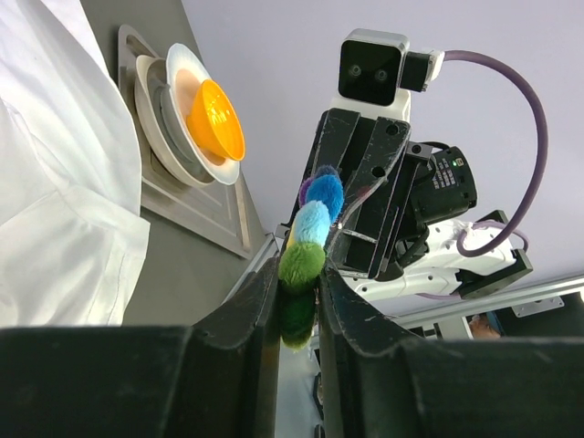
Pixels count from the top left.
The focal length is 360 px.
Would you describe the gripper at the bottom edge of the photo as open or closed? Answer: Closed on an object
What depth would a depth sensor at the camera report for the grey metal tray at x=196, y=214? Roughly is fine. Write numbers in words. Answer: fifty-two centimetres
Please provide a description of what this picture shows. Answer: A dark gripper in the foreground and another robot arm's gripper meet at a fuzzy object in green, blue and purple, beside a grey surface holding white fabric and a tray of stacked dishes that includes an orange bowl.
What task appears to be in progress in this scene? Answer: Two robot grippers appear to be handling a fuzzy, multicoloured object, possibly passing it from one to the other.
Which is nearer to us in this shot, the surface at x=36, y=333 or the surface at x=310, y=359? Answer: the surface at x=36, y=333
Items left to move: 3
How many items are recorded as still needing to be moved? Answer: 3 items
